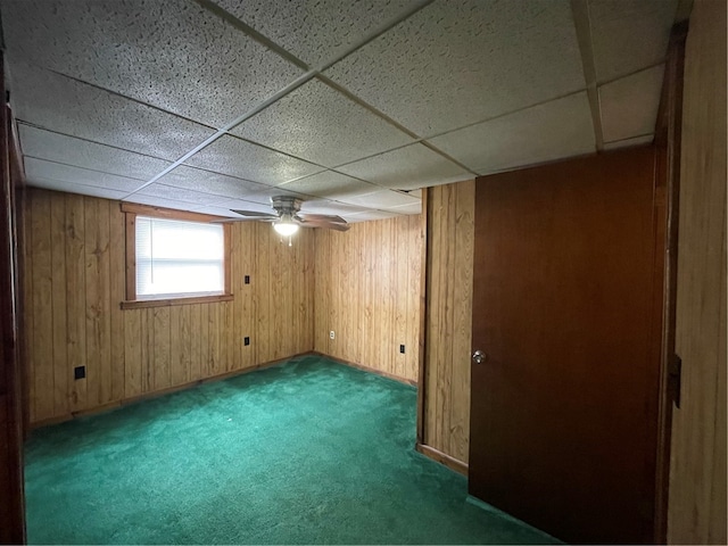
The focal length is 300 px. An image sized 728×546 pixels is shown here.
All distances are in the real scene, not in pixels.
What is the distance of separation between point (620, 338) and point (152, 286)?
13.6 ft

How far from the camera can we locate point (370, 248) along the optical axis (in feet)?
14.1

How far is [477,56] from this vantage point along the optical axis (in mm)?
866

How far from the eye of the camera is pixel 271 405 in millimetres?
3189

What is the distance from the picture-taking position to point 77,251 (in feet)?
9.31

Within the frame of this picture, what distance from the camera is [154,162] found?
180cm

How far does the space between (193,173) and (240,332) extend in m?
2.63

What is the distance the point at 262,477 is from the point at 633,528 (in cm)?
217

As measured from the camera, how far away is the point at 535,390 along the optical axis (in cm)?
174

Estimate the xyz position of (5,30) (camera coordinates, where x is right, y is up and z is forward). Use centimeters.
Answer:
(-93, 63, 77)

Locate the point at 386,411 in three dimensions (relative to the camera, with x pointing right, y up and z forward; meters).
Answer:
(0.23, -1.45, 3.12)

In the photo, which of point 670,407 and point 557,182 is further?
point 557,182

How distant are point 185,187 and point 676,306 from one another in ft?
9.36

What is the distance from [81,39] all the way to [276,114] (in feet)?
1.88

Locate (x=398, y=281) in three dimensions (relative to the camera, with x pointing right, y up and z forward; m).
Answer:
(0.47, -0.11, 4.02)

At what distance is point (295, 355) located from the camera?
4812 millimetres

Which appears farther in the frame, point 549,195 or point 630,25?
point 549,195

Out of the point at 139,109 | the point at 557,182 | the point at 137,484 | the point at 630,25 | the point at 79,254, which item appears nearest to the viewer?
the point at 630,25

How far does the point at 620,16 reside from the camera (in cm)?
73

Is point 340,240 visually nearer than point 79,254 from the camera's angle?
No

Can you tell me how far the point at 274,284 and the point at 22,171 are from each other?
2777 mm

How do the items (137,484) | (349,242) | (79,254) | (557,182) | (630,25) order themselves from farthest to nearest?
(349,242) > (79,254) > (137,484) > (557,182) > (630,25)

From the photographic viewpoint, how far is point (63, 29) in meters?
0.77
